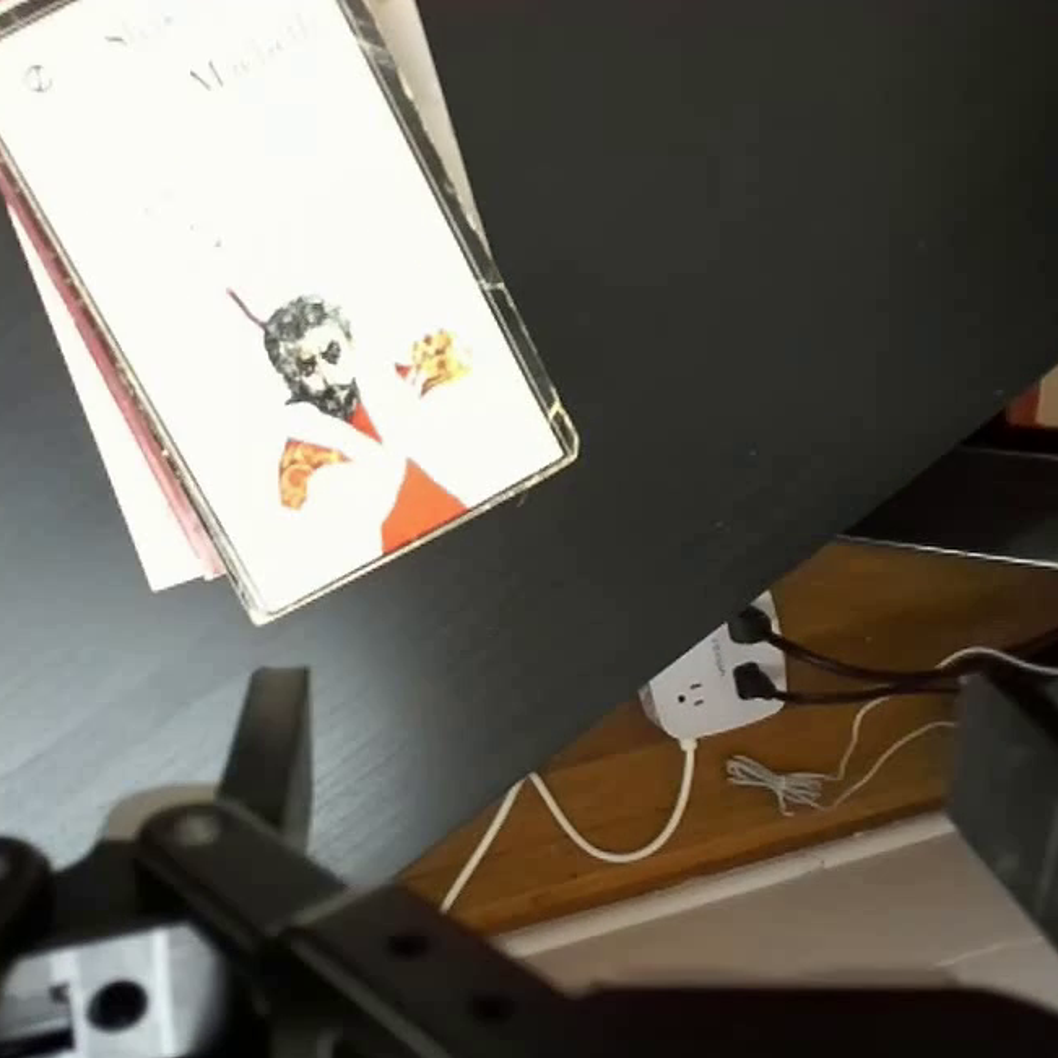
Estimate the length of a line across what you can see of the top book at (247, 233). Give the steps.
Actual span ≈ 12.4 cm
Opposite edges: (70, 319), (435, 143)
Span in pixels = √((435 − 70)² + (319 − 143)²) = 405 px
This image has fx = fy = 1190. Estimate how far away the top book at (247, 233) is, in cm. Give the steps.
Depth = focal length × actual span ÷ span in pixels = 1190 × 12.4 ÷ 405 = 36.4 cm
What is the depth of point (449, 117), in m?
0.369
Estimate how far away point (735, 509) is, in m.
0.408
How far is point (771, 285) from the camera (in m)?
0.397
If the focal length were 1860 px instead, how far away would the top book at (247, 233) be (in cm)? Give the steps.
Depth = focal length × actual span ÷ span in pixels = 1860 × 12.4 ÷ 405 = 56.9 cm
